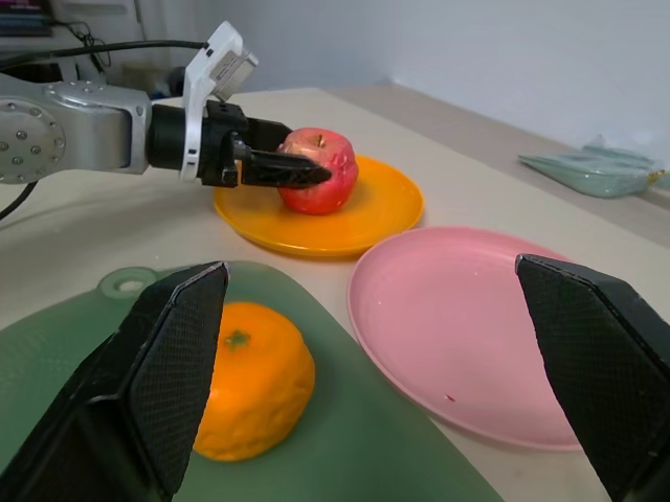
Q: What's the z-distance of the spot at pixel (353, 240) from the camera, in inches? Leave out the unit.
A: 13.9
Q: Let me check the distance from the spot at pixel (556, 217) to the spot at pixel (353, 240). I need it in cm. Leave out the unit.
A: 22.5
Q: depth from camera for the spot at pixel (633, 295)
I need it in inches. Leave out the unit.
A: 2.8
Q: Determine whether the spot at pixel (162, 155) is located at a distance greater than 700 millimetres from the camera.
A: no
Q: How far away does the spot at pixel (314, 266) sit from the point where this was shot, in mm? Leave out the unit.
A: 326
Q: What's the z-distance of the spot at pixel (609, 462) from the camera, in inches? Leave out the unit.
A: 2.7
